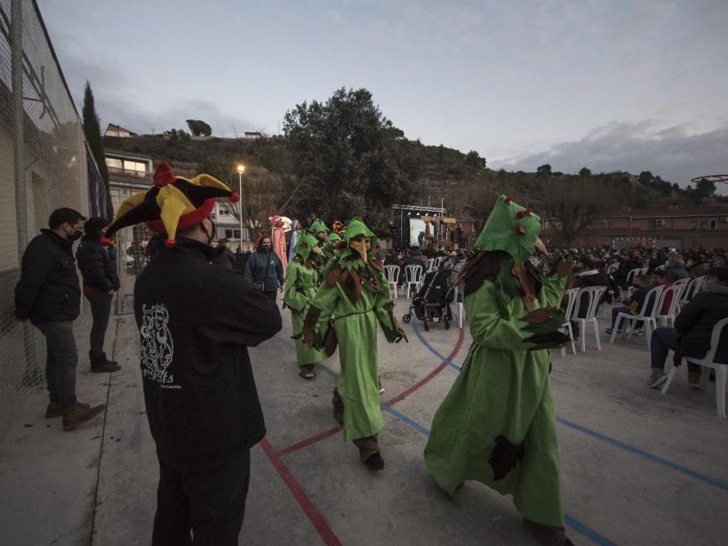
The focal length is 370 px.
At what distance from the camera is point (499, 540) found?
2183 mm

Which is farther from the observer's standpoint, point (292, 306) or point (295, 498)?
point (292, 306)

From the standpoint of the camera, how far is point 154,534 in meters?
1.55

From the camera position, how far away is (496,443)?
2.23 metres

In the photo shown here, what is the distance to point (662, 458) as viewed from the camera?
3.05m

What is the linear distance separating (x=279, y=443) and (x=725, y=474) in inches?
139

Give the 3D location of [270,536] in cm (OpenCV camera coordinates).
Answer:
(-56, 158, 219)

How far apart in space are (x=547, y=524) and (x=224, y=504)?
1.79 metres

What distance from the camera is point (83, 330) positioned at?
6491 millimetres

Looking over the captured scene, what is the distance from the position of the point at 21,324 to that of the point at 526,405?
482 cm

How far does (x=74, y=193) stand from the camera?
6.87 metres

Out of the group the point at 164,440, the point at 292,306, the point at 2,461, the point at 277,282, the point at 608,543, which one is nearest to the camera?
the point at 164,440

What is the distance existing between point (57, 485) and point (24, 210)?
8.98ft

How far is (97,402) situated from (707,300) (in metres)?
6.59

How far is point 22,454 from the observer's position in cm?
289

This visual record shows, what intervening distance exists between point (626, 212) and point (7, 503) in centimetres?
5440

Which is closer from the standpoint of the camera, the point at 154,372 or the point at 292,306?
the point at 154,372

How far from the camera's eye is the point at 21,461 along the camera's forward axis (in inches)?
110

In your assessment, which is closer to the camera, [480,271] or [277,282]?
[480,271]

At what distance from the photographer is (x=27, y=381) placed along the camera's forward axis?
4.00 metres

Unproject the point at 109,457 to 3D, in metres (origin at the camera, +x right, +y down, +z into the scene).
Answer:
(-2.05, 1.48, 2.92)

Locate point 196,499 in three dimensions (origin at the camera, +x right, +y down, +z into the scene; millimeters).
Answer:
(-648, 873, 1407)

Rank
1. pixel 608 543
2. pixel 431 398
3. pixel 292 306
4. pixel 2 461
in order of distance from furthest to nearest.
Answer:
pixel 292 306, pixel 431 398, pixel 2 461, pixel 608 543
